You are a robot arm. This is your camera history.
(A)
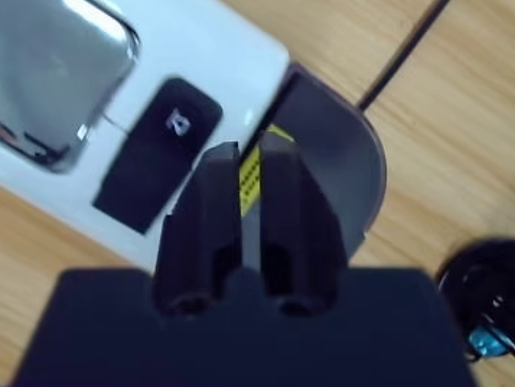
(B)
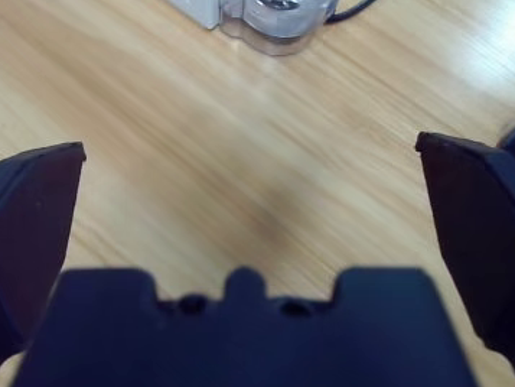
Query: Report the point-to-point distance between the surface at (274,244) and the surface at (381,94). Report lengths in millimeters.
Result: Roughly 143 mm.
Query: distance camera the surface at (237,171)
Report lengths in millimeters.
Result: Close to 303 mm.
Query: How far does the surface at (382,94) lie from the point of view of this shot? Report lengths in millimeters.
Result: It's about 329 mm away.
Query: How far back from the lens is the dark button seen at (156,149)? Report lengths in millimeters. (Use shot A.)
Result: Maybe 125 mm.
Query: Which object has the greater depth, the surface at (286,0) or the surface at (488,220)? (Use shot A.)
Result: The surface at (488,220) lies farther out.
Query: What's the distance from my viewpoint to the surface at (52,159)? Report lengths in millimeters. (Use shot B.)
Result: That's 99 mm.
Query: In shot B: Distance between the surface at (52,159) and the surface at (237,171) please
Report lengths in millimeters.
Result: Best guess: 207 mm.
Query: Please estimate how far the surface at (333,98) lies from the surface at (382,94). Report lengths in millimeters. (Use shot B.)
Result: It's about 39 mm.
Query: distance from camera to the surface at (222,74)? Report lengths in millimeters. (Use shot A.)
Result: 126 mm.
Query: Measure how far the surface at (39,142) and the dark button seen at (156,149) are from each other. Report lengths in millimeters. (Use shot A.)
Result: I'd say 36 mm.
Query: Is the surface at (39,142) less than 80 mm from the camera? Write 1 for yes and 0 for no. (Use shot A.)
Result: 0
